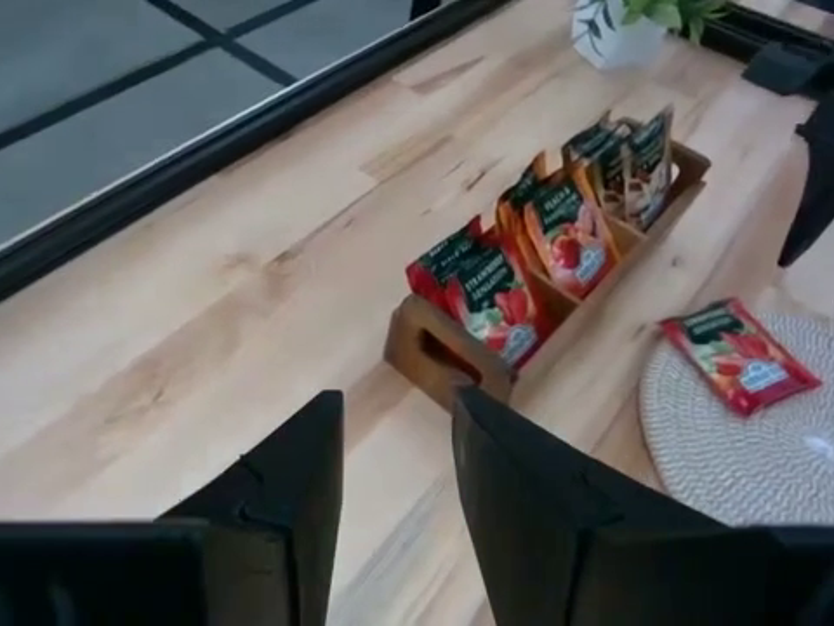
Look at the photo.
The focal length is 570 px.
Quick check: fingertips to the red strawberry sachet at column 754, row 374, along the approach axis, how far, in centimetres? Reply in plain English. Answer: Looking down the gripper's axis, the fingertips are behind the red strawberry sachet at column 754, row 374 by 20.7 centimetres.
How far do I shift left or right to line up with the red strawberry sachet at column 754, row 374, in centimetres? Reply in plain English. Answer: The lateral shift required before the jaws line up with the red strawberry sachet at column 754, row 374 is 23.1 centimetres right.
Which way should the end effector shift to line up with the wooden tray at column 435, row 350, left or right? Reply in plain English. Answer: In the photo, the wooden tray at column 435, row 350 is found to the right of the gripper.
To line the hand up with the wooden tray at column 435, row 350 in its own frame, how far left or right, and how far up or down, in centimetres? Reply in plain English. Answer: The alignment correction needed for the wooden tray at column 435, row 350 in the gripper frame is 3.4 centimetres right and 6.4 centimetres down.
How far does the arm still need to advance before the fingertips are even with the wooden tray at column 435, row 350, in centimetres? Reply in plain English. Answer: Ignoring sideways offset, the wooden tray at column 435, row 350 is ahead of the fingertips along the gripper's pointing direction by 18.1 centimetres.
